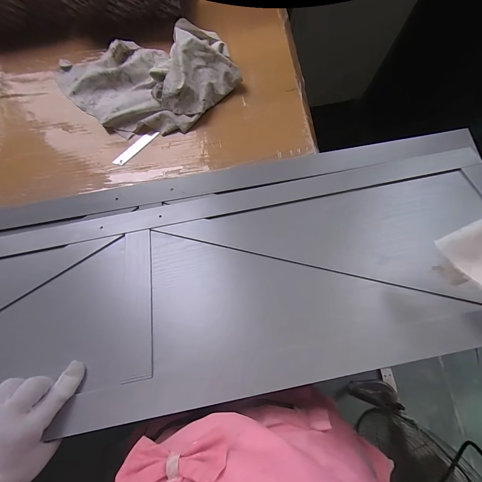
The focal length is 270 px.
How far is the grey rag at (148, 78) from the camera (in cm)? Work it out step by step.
Edge pixels: (67, 98), (227, 46)
Actual size ≈ 32.0 cm
Size in pixels = √((227 − 67)² + (98 − 46)²) = 168 px
Depth = focal length × actual size ÷ size in pixels = 270 × 32.0 ÷ 168 = 51.4 cm
